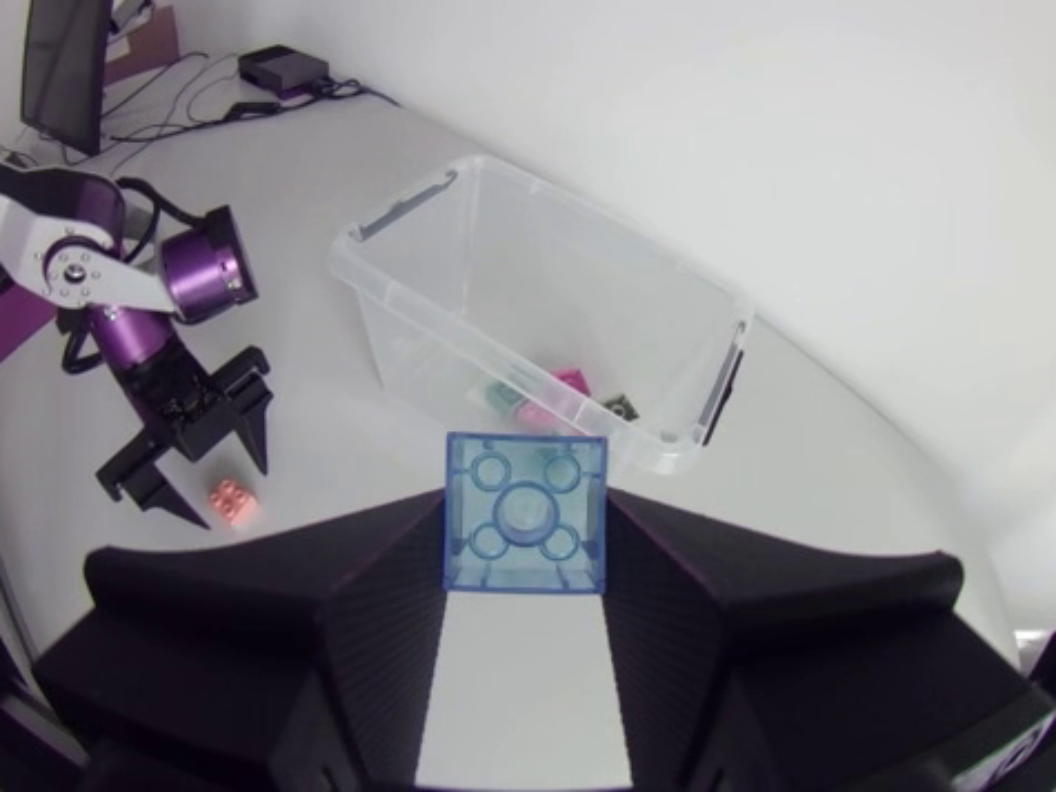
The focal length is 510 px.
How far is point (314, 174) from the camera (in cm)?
67.5
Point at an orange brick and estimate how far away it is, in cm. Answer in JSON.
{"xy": [234, 501], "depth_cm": 35.4}
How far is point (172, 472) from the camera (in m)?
0.370
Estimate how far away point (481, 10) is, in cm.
63.1
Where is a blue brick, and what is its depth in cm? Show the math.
Location: (528, 515)
Edges: (523, 593), (526, 435)
Size in pixels = √((526 - 523)² + (593 - 435)²) = 158 px
Actual size ≈ 3.2 cm
Distance = focal length × actual size / size in pixels = 510 × 3.2 / 158 = 10.3 cm
